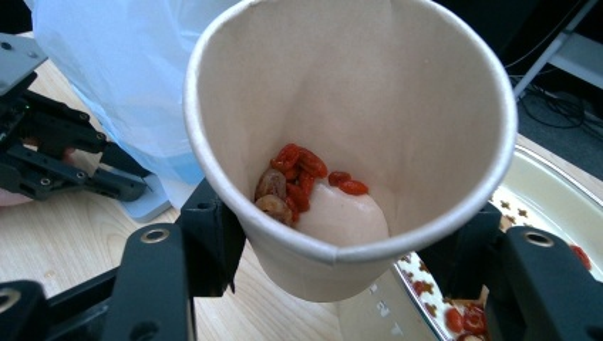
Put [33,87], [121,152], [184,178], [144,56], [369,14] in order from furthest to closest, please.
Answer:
[33,87]
[121,152]
[184,178]
[144,56]
[369,14]

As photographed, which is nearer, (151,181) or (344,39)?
(344,39)

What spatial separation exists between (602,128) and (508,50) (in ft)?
2.08

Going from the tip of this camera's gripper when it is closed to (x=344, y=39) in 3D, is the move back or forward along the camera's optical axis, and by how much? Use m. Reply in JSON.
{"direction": "back", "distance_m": 0.022}

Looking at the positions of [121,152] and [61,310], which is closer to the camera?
[61,310]

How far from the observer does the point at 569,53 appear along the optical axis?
141.8 centimetres

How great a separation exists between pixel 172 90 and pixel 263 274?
0.570ft

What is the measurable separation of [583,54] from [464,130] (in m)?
1.89

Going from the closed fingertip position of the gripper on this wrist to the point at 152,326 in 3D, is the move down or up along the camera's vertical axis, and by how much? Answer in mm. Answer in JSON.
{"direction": "down", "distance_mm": 18}

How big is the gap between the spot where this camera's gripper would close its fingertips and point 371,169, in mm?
29

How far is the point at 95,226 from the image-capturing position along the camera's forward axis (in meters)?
0.27

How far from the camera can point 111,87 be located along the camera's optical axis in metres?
0.14

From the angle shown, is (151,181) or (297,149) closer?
(297,149)

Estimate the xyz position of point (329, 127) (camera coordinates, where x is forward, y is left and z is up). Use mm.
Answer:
(125, -11, 17)

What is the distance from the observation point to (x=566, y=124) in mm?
1574

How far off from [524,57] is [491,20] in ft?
1.32

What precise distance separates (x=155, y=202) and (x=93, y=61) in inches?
6.37

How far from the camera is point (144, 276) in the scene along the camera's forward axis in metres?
0.06

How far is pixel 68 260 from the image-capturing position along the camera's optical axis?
0.24m

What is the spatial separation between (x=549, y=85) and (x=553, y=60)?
0.27 m

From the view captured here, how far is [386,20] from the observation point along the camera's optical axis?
0.09 meters

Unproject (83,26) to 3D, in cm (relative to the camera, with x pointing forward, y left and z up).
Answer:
(12.0, 8.5, 5.7)

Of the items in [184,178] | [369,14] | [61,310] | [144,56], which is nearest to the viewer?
[61,310]

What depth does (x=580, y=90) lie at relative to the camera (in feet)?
5.41

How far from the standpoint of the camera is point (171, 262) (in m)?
0.06

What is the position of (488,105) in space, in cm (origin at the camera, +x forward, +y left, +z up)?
(6.8, -4.1, 1.4)

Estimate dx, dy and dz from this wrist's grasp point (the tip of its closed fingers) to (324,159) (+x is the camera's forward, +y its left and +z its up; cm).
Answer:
(3.0, -0.2, 1.1)
